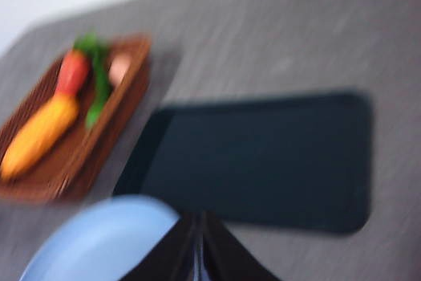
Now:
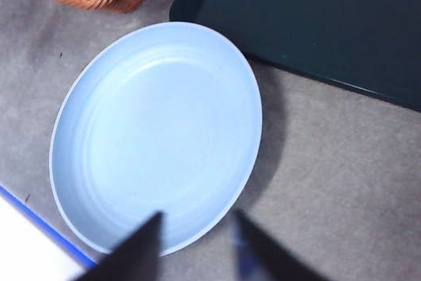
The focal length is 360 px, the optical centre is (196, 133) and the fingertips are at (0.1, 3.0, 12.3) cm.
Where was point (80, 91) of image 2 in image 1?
[34, 273]
